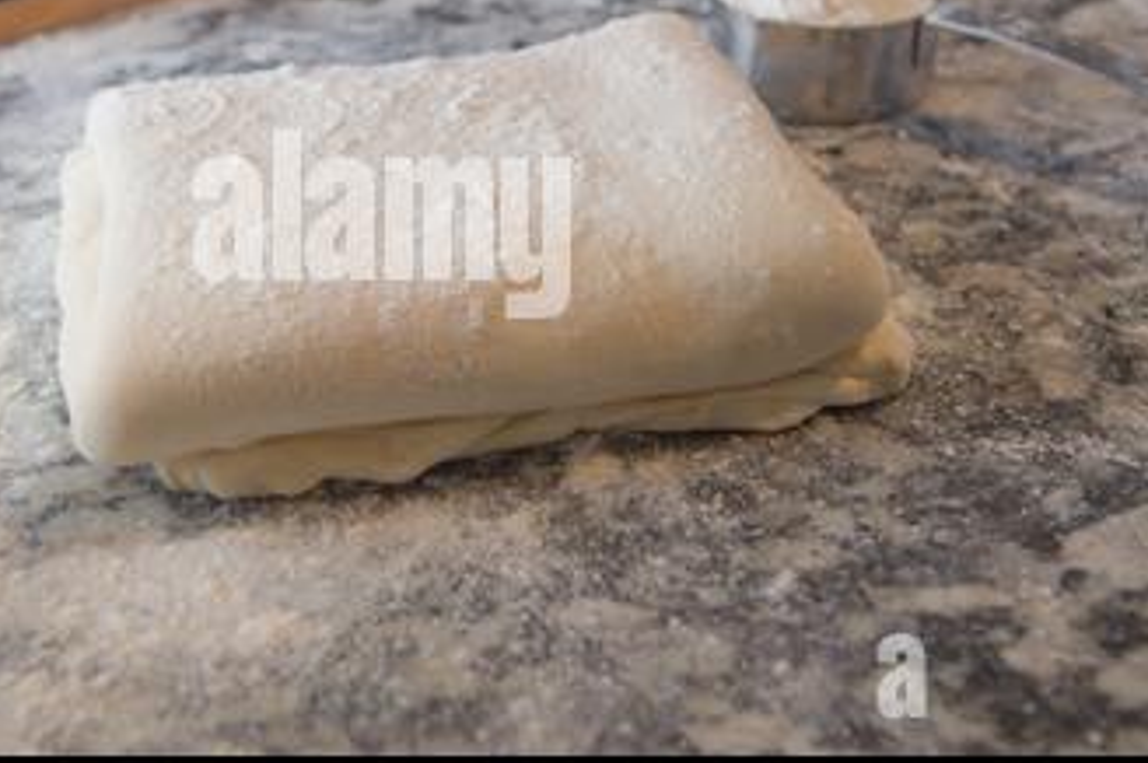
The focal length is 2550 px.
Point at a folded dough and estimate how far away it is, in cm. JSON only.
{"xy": [449, 351], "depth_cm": 63.2}
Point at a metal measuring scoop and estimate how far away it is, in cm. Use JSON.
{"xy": [883, 57], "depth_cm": 79.1}
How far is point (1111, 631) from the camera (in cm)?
59.7
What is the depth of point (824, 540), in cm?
62.3
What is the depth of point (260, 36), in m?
0.874
